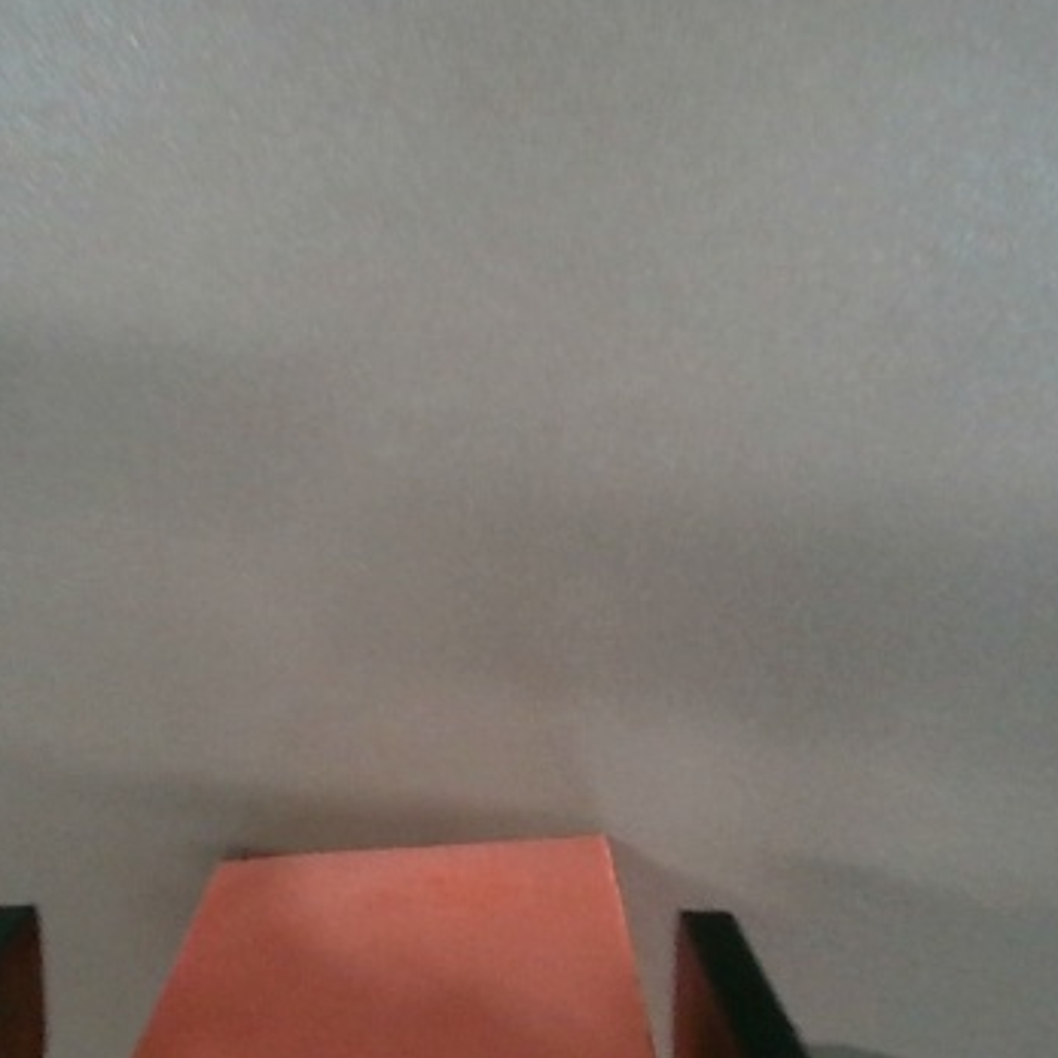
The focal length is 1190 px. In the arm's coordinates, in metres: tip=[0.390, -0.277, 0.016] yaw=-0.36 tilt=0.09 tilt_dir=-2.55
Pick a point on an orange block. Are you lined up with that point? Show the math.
Orange block: pixel (388, 1047)
Spot straight below the gripper: (356, 987)
Error right in the picture ≈ 0.007 m
Error up in the picture ≈ 0.006 m (measured in the arm's xy plane; from this camera angle, the point appears below the landing spot)
Picture right, in the arm's axes = (cos(yaw), sin(yaw)) = (cos(-0.36), sin(-0.36)) = (0.936, -0.352)
Picture up, in the arm's axes = (-sin(yaw), cos(yaw)) = (0.352, 0.936)
Move = error right * picture right + error up * picture up = 0.007 * (0.936, -0.352) + 0.006 * (0.352, 0.936) = (0.009, 0.003) m
Target = tip + move = (0.390, -0.277) + (0.009, 0.003) = (0.399, -0.274) m
Length of the move = sqrt(0.009^2 + 0.003^2) = 0.009 m
Lined up (within 0.02 m)? 0.009 < 0.02, so yes
